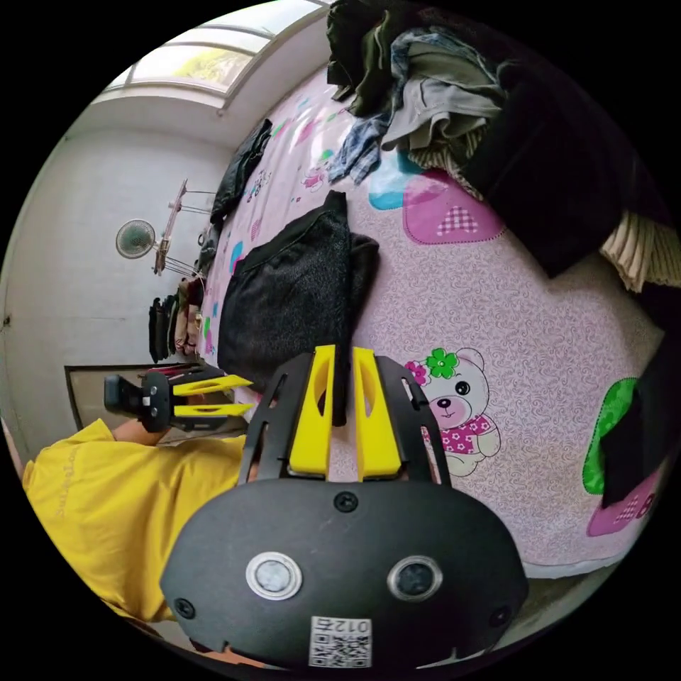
the point at column 348, row 245 camera range (inches) = 9
larger camera distance the point at column 379, row 427 or the point at column 334, row 289 = point at column 334, row 289
estimated 3D distance, the point at column 499, row 224 to the point at column 383, row 313 (inches) = 6
